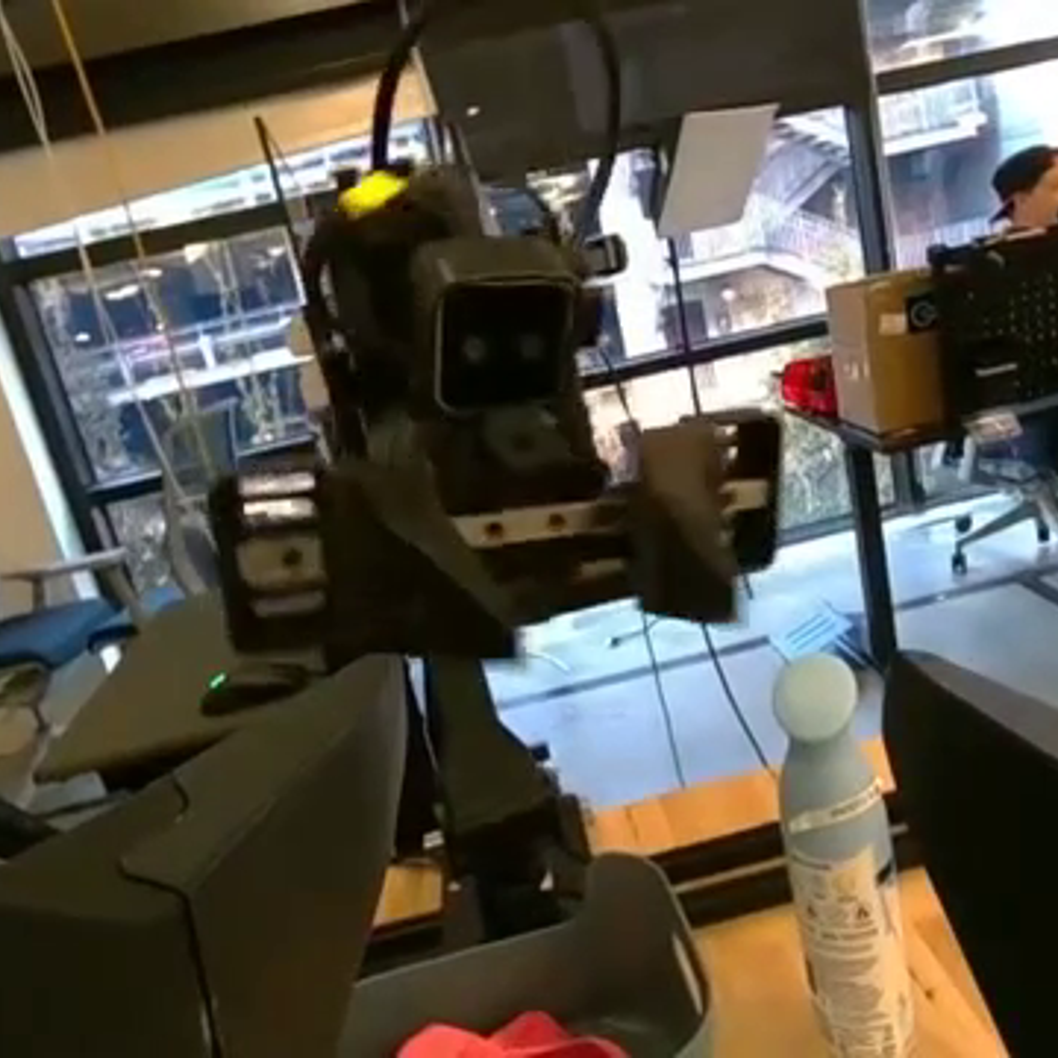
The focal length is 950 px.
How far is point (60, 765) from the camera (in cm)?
109.6
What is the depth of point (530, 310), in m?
0.300
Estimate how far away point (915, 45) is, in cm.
344.9
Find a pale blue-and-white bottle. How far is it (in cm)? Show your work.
Pixel: (839, 856)
Edge pixels: (790, 866), (891, 851)
Apparent size = √((891 − 790)² + (866 − 851)²) = 102 px
Physical size ≈ 5.6 cm
Depth = focal length × physical size / apparent size = 950 × 5.6 / 102 = 52.2 cm
